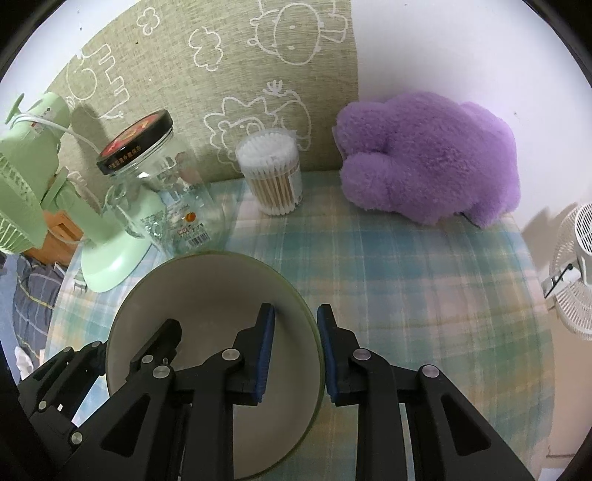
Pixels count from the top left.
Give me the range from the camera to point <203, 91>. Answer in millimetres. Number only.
190
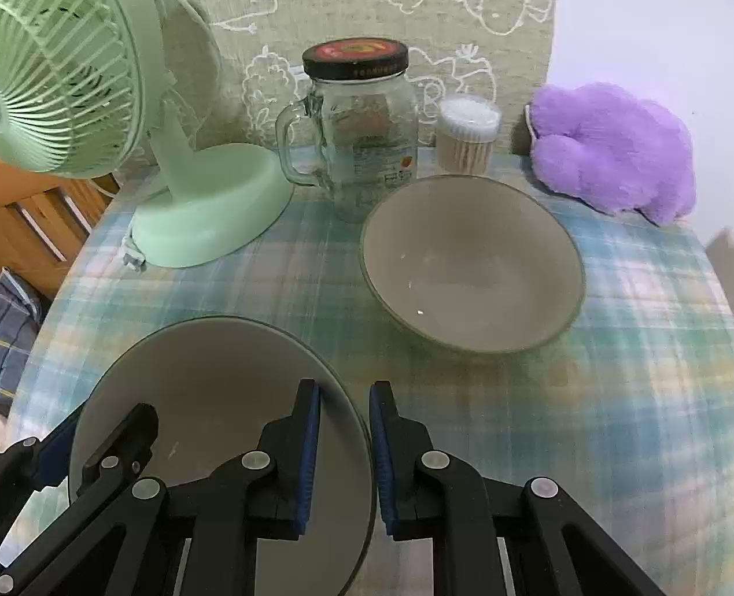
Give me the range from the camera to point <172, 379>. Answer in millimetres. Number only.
132
